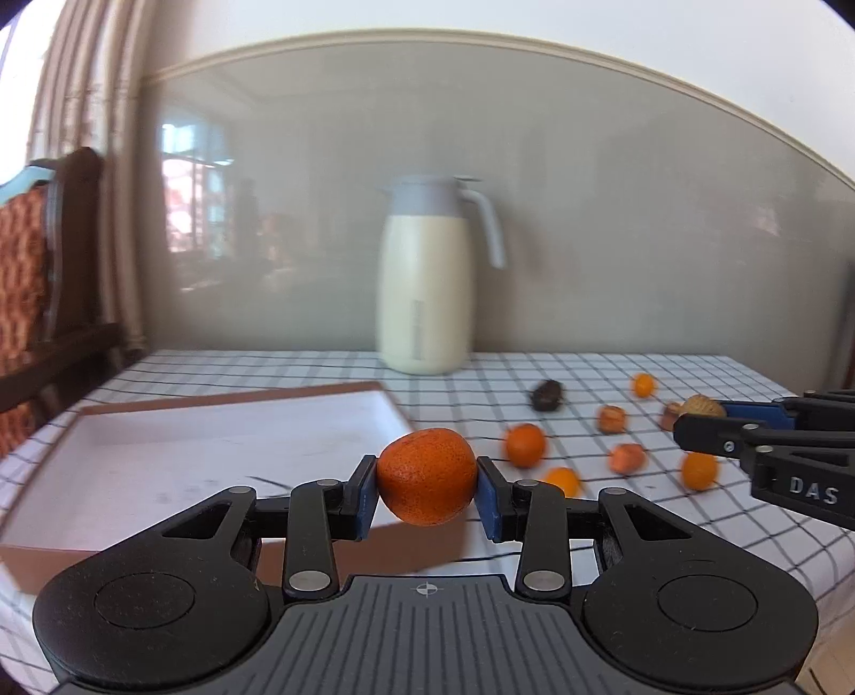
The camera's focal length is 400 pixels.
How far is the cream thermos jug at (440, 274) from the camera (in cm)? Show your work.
Actual size ≈ 26.7 cm
Edges: (430, 373), (451, 176)
Size in pixels = √((451 − 430)² + (373 − 176)²) = 198 px
Depth = focal length × actual size / size in pixels = 400 × 26.7 / 198 = 53.9 cm
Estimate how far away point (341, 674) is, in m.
0.040
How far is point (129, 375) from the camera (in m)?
0.499
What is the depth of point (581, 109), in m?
0.553
